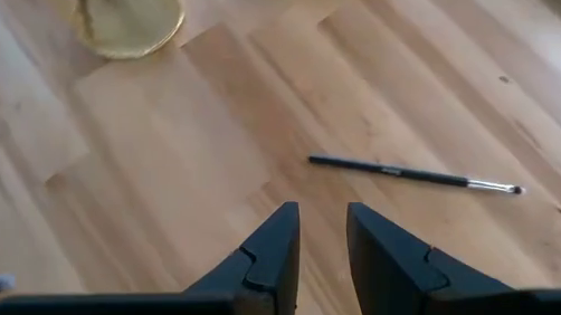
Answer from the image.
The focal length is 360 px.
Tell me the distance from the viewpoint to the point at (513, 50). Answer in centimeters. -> It's about 26.9 cm away.
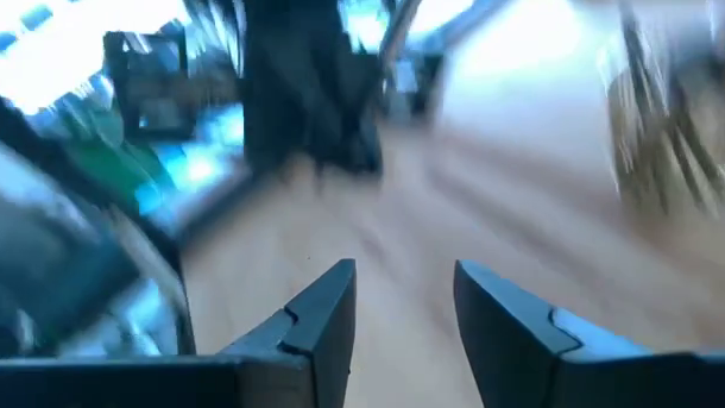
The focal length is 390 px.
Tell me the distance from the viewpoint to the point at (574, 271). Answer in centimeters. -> It's about 28.3 cm away.
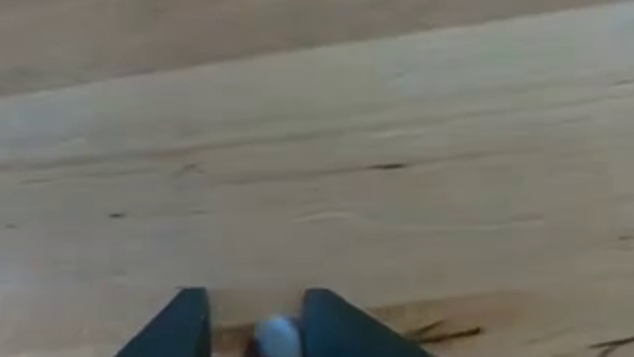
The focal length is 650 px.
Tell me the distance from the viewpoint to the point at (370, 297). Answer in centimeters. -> It's about 10.7 cm away.
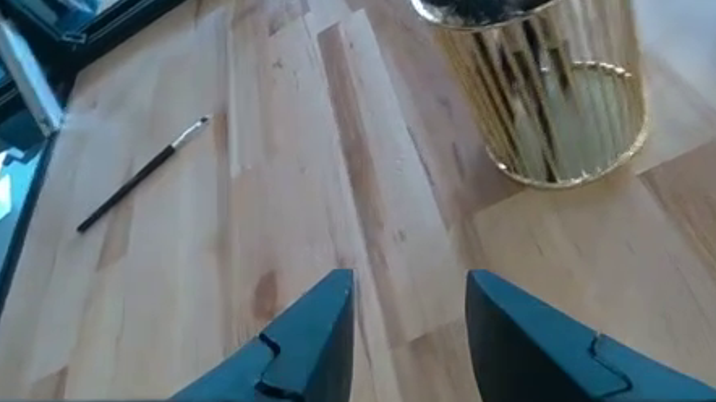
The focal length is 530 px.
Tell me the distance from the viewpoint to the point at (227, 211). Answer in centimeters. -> It's about 35.9 cm away.
